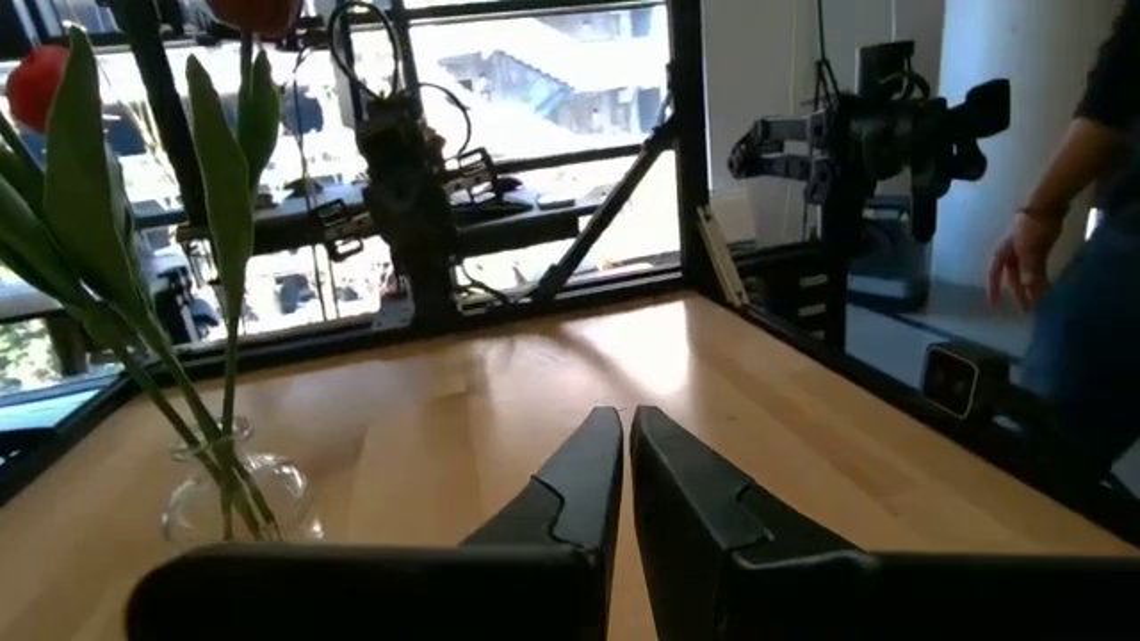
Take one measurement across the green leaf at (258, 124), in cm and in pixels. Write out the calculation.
Physical size ≈ 5.5 cm
Edges: (255, 189), (262, 51)
Size in pixels = √((262 − 255)² + (189 − 51)²) = 138 px
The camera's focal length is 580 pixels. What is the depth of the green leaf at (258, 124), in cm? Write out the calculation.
Depth = focal length × physical size ÷ size in pixels = 580 × 5.5 ÷ 138 = 23.1 cm
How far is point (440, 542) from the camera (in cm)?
37.0
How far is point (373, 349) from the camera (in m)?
0.727
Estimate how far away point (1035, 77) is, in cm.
284.3
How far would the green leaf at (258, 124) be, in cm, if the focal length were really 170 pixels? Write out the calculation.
Depth = focal length × physical size ÷ size in pixels = 170 × 5.5 ÷ 138 = 6.8 cm
